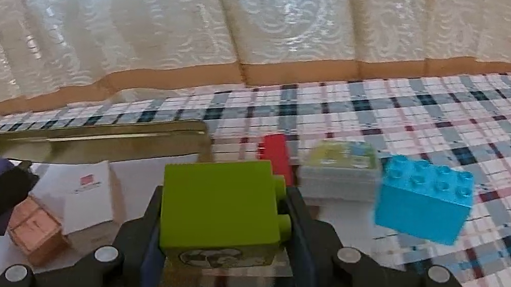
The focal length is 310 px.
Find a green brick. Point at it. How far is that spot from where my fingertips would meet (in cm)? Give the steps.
Where the fingertips would meet: pixel (227, 200), depth ≈ 12.9 cm
Green brick: pixel (221, 204), depth ≈ 9.8 cm
Forward = object depth - fingertip depth = 9.8 - 12.9 = -3.1 cm
Right of the fingertips ≈ -0.2 cm
Down from the fingertips ≈ -0.7 cm
Straight-line distance = √(forward² + right² + down²) = √((-3.1)² + (-0.2)² + (-0.7)²) = 3.2 cm
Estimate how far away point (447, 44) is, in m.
0.326
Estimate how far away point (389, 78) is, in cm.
36.0
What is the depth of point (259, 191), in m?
0.100
